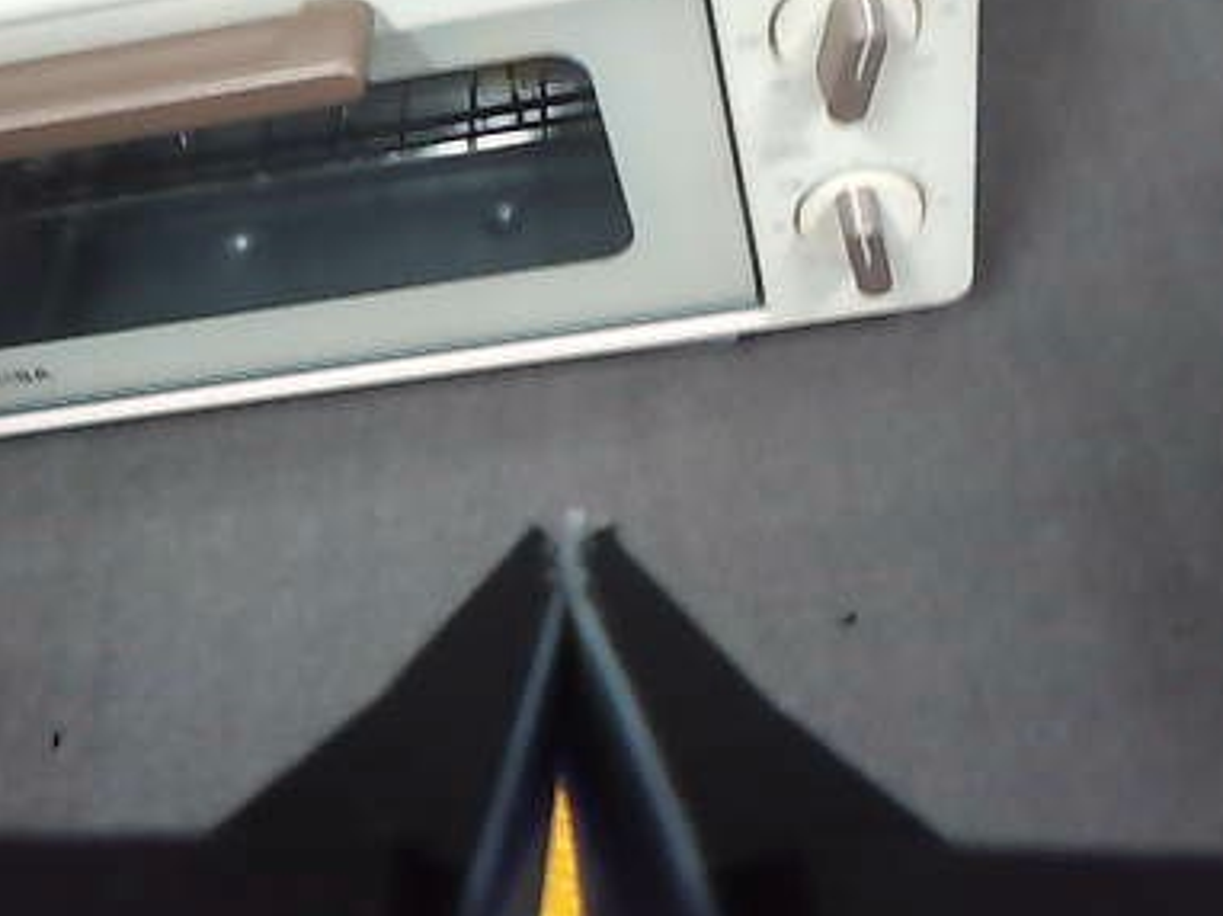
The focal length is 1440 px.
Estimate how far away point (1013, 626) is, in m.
0.42
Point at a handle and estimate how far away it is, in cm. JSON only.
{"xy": [257, 68], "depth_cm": 33.4}
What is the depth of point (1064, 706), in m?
0.40
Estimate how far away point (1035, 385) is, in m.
0.46
